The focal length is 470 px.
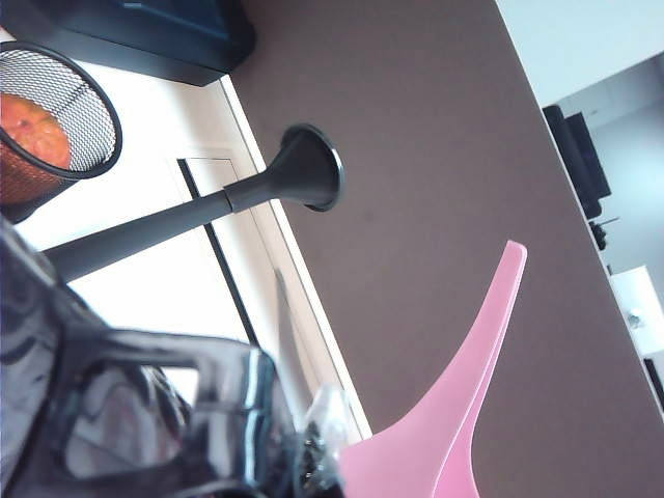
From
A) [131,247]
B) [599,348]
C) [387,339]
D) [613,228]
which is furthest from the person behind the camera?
[613,228]

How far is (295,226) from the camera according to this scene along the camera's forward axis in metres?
0.615

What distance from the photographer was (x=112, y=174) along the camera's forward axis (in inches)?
17.05

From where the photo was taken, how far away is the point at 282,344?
0.554m

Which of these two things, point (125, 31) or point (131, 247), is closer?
point (131, 247)

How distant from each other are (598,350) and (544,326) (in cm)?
5.4

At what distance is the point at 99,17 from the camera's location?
393 millimetres

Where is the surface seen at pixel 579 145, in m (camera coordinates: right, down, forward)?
(1.742, -0.734, 3.424)

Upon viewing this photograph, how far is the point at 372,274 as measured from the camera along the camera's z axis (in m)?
0.575

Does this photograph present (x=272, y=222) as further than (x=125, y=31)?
Yes

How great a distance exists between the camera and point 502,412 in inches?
20.99

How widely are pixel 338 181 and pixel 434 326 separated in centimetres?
33.3

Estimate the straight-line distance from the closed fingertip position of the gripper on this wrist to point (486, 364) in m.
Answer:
0.284

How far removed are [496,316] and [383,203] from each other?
0.233 m

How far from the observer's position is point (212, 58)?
53.6 centimetres

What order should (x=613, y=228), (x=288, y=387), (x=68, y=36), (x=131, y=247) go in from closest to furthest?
(x=131, y=247) → (x=68, y=36) → (x=288, y=387) → (x=613, y=228)

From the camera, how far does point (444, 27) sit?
48.8 cm

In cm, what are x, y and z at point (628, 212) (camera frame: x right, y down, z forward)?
(243.9, -29.7, 398.7)

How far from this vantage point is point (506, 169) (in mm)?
487

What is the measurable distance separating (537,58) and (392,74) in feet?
6.799

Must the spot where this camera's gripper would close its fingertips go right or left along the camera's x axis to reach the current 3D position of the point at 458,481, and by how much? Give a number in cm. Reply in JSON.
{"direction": "right", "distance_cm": 11.1}

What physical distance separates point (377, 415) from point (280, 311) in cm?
18.6

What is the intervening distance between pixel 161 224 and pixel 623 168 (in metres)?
4.520

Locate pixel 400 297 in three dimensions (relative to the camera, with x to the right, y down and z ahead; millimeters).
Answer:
(75, 60, 564)

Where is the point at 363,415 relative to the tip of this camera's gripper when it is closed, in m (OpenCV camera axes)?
(0.042, 0.182, 0.520)

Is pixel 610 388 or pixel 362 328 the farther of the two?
pixel 362 328

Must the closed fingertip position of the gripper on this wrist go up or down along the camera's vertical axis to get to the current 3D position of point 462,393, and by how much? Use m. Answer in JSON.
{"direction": "down", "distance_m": 0.071}
